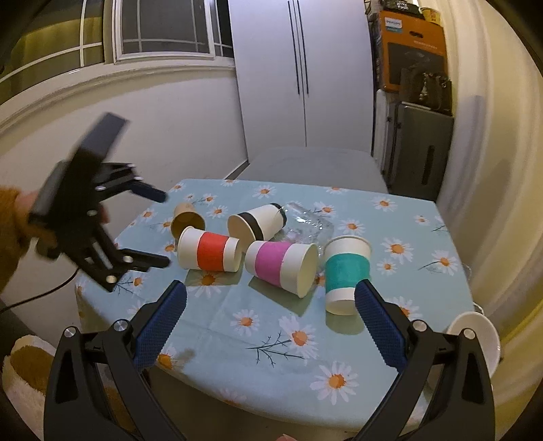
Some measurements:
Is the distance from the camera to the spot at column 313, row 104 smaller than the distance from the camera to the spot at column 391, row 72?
nope

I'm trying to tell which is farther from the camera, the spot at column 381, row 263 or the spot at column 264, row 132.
spot at column 264, row 132

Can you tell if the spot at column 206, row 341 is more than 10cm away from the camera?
yep

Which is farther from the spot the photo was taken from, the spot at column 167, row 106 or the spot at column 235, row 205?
spot at column 167, row 106

